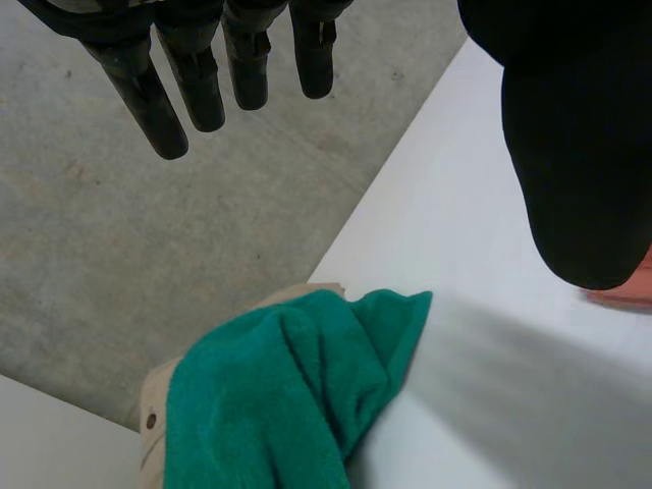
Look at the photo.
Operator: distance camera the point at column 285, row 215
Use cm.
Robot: About 71.3 centimeters.
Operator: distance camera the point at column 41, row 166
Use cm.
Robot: About 59.1 centimeters.
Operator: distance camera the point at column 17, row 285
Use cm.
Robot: About 60.1 centimeters.
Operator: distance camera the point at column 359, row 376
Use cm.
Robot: About 33.1 centimeters.
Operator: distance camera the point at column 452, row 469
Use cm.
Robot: About 26.7 centimeters.
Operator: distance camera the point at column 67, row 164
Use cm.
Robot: About 60.2 centimeters.
